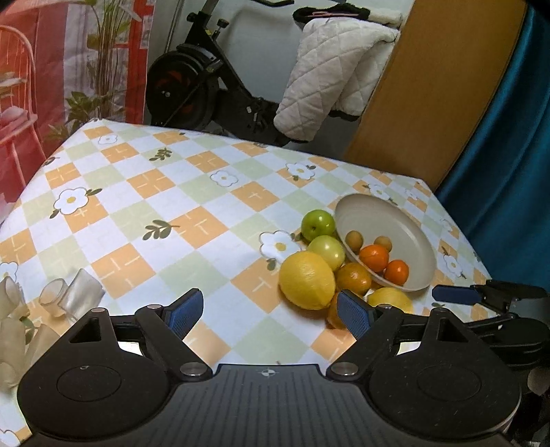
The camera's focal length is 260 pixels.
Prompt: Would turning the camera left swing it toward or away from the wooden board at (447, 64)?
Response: away from

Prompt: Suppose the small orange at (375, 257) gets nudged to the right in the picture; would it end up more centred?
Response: no

